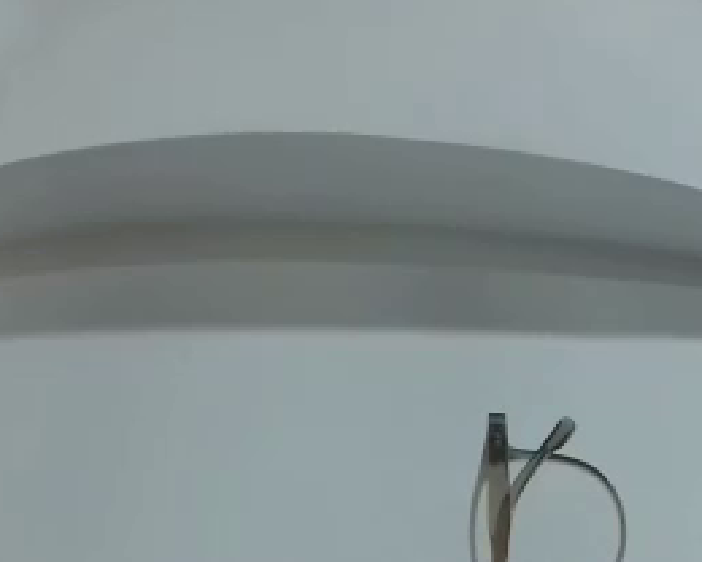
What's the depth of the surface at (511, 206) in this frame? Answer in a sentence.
The surface at (511, 206) appears at a camera distance of 513 mm.
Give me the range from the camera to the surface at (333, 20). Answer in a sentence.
Along the camera's viewing axis, the surface at (333, 20) is 560 mm out.
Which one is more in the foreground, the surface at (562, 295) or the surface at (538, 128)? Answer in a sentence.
Of the surface at (562, 295) and the surface at (538, 128), nearest the camera position is the surface at (538, 128).
